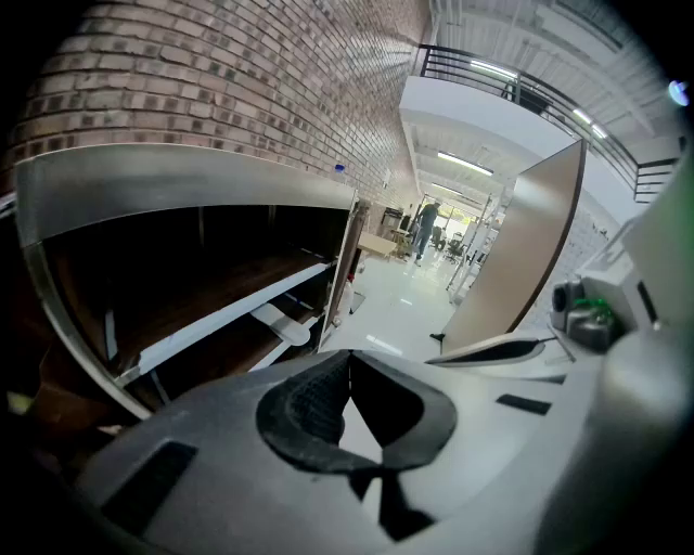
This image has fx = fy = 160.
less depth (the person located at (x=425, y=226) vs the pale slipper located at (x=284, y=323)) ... the pale slipper
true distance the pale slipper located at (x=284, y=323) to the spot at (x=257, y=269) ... 310 millimeters
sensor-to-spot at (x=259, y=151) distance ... 622 millimeters
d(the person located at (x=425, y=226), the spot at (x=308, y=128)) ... 3925 millimeters
